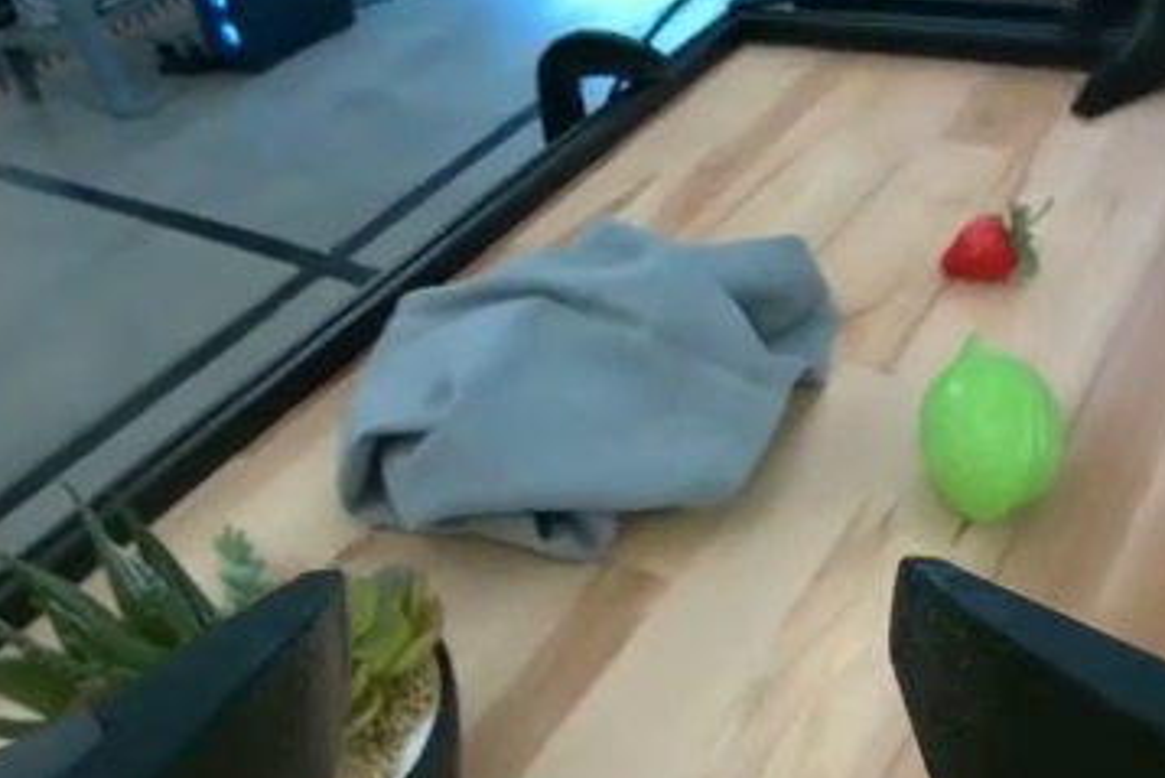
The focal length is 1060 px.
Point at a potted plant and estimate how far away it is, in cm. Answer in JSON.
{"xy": [122, 633], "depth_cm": 28.6}
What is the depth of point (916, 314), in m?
0.501
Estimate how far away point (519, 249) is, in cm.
61.4
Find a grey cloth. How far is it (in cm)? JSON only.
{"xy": [577, 382], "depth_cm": 42.5}
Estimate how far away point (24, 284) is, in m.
2.653
